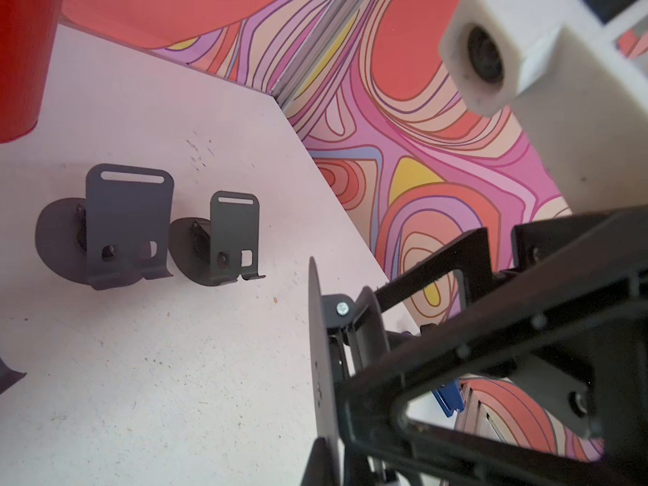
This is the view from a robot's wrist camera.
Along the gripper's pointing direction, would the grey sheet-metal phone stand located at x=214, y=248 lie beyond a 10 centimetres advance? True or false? true
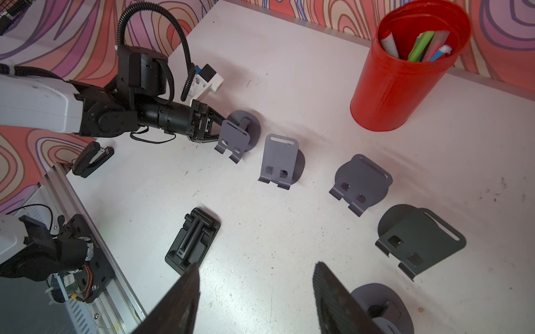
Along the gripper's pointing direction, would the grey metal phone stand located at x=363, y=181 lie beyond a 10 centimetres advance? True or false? true
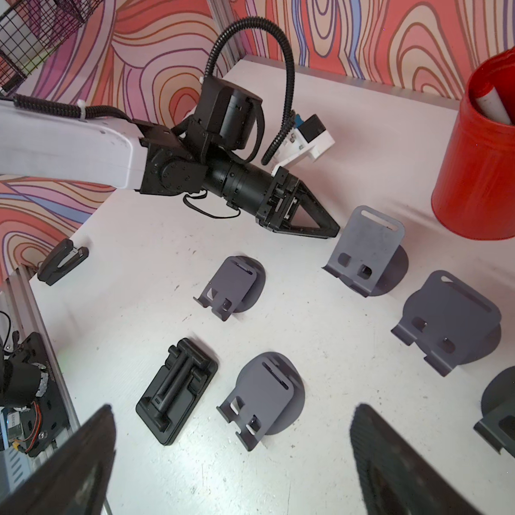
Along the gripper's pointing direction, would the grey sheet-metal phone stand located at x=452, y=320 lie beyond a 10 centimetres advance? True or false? true
